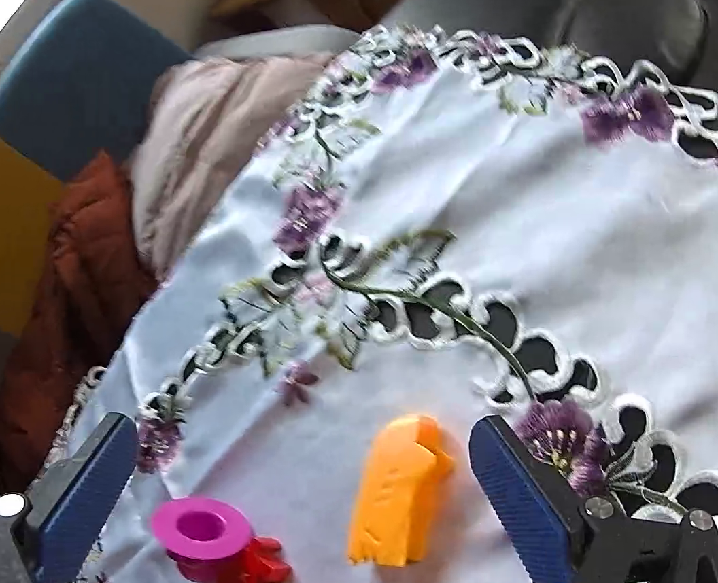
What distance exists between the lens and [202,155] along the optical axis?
46.4 cm

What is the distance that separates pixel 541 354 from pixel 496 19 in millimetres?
278

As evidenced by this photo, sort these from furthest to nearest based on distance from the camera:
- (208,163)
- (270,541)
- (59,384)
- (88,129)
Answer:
1. (88,129)
2. (59,384)
3. (208,163)
4. (270,541)

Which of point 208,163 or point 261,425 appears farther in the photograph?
point 208,163

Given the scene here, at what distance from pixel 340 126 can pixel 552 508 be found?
318 mm

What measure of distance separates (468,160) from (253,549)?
25.3 centimetres

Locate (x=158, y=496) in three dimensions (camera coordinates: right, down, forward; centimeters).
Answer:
(-14.5, 15.4, 25.8)

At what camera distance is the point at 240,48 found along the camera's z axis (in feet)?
2.04

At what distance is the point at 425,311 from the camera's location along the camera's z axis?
0.21 meters

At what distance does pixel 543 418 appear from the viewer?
158 mm

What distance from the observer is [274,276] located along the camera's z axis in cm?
29.1

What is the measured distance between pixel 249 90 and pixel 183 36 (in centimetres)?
73.1

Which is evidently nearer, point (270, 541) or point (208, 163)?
point (270, 541)

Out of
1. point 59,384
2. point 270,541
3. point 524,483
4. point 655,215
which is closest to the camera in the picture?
point 524,483

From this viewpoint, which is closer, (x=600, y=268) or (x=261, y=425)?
(x=600, y=268)

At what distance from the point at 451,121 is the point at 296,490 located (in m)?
0.25

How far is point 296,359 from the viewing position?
248 mm

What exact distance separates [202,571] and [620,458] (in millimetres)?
216

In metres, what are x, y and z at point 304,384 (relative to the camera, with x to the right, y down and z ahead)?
(-0.031, 0.054, 0.236)

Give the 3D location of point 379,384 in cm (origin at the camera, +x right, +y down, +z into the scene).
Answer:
(1.1, 4.8, 21.2)

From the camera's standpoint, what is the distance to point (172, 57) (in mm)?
714

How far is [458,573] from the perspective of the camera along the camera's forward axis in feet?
0.47

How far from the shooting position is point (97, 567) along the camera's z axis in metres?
0.25
